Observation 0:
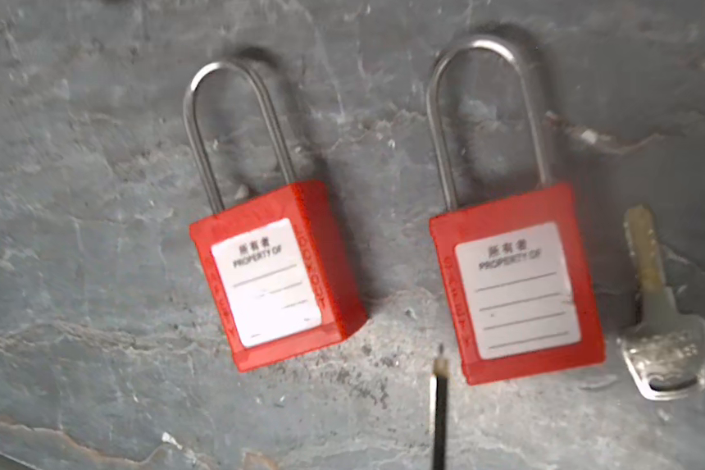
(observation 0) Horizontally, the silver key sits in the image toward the right.
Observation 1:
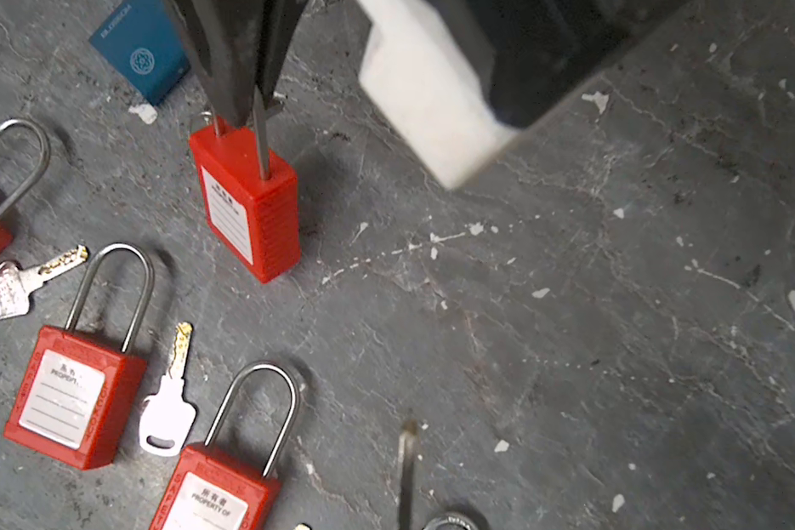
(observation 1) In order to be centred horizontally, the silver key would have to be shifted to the right.
